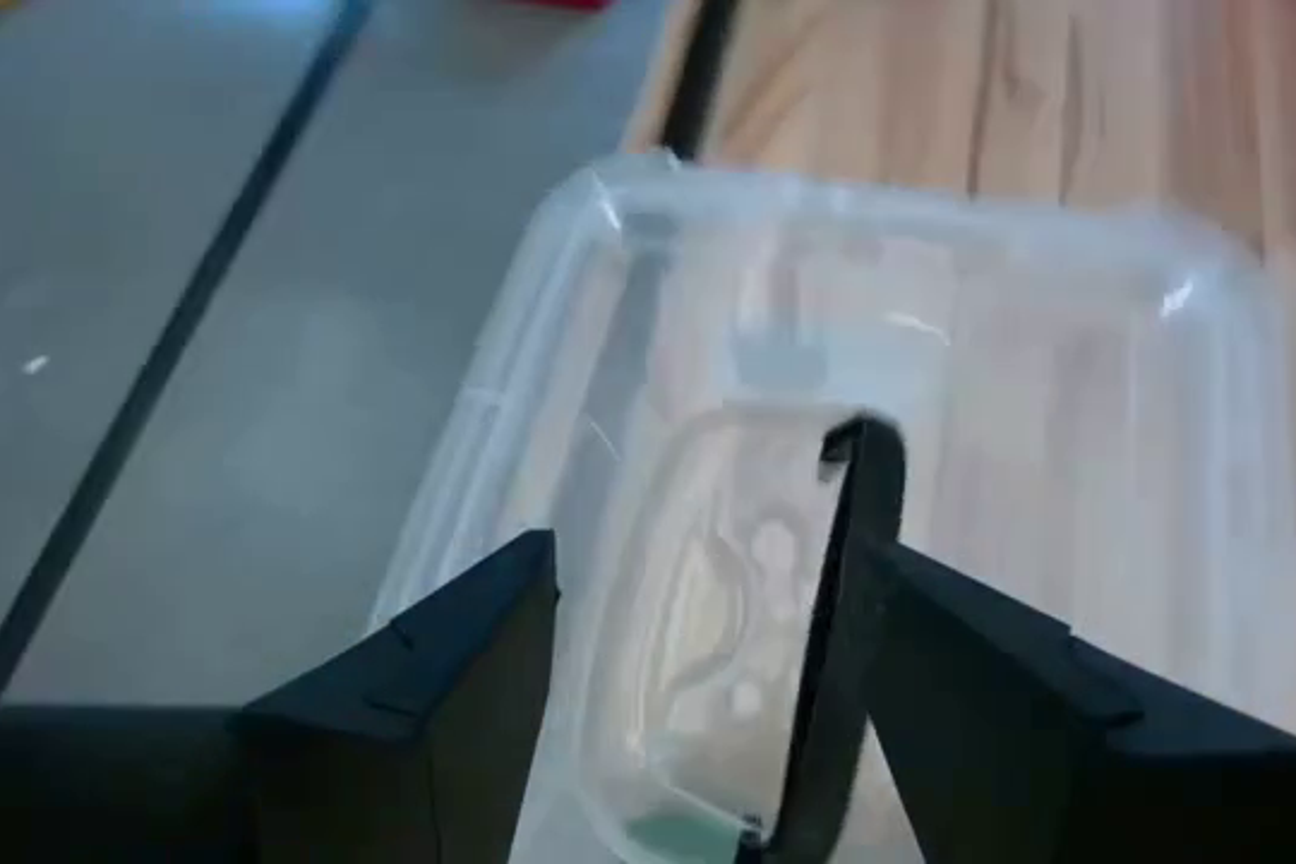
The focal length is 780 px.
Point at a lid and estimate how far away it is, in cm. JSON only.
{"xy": [733, 303], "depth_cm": 40.2}
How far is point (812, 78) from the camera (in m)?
0.456
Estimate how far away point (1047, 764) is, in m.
0.060
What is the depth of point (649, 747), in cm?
32.0
